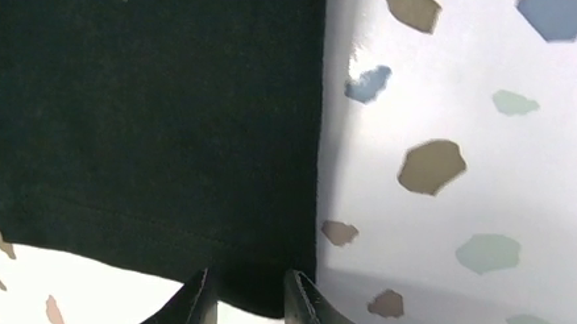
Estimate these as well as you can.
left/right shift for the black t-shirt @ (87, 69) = Left 49 mm.
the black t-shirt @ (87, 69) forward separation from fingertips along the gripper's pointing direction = 54 mm.
